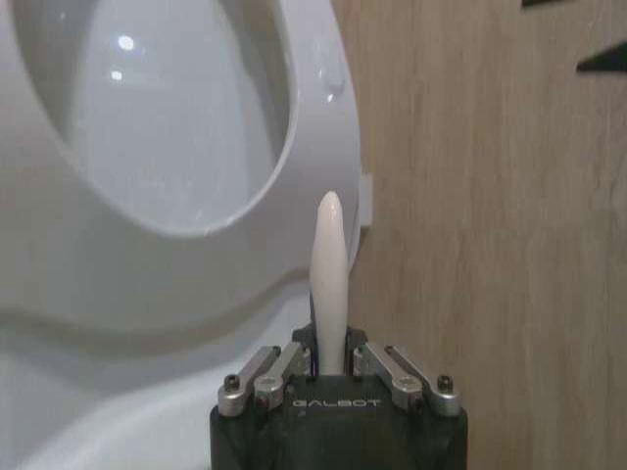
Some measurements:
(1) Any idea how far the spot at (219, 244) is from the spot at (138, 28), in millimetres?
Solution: 189 millimetres
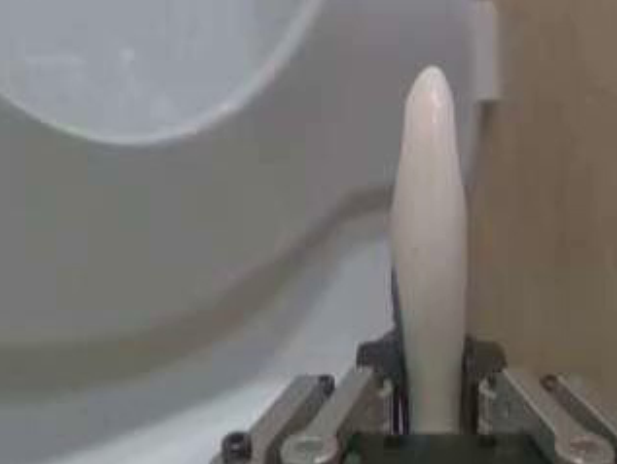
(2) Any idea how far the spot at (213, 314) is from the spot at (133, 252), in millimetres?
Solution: 56 millimetres
